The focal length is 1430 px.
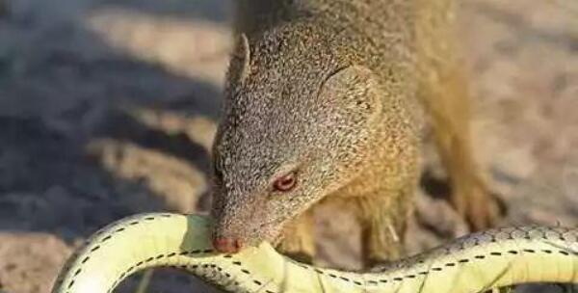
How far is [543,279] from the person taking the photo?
9.03 ft

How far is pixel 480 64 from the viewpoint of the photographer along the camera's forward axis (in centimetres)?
513

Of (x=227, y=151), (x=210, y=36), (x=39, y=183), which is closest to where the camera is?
(x=227, y=151)

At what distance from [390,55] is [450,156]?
3.22ft

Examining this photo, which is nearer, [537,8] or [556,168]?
[556,168]

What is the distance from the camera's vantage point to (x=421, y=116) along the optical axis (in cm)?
374

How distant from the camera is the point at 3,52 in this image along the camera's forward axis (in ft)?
17.0

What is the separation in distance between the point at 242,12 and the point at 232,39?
1.79ft

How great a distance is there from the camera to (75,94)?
4941 mm

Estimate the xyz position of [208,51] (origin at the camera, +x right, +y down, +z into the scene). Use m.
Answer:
(-0.30, -0.35, 5.32)

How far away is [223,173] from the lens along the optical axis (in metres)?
2.83

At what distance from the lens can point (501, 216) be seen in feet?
14.6

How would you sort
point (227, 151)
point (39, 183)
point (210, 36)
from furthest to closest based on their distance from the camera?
point (210, 36) > point (39, 183) > point (227, 151)

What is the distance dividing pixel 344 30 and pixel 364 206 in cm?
43

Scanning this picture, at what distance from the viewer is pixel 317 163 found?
2.97 meters

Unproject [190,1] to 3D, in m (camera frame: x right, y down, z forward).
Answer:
(-0.39, -0.58, 5.67)

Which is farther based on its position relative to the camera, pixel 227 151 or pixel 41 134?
pixel 41 134

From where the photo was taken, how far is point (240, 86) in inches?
117

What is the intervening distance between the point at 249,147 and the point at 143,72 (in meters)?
2.43

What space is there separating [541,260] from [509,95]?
2255mm

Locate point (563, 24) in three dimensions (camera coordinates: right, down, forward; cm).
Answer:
(102, -45, 529)

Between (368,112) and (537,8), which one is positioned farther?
(537,8)

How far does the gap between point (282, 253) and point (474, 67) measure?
1.99 m
